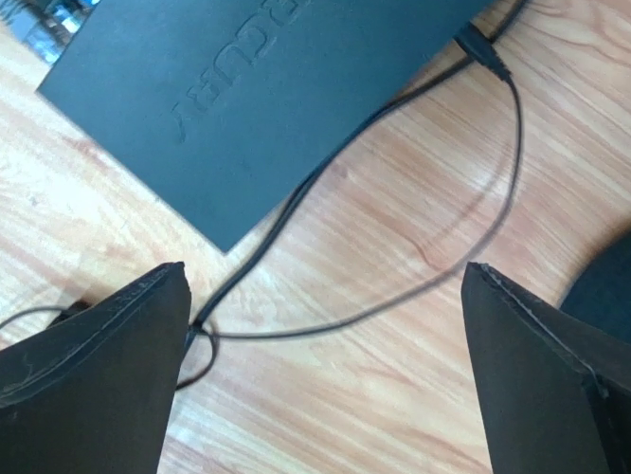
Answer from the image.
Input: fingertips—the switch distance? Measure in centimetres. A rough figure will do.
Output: 10
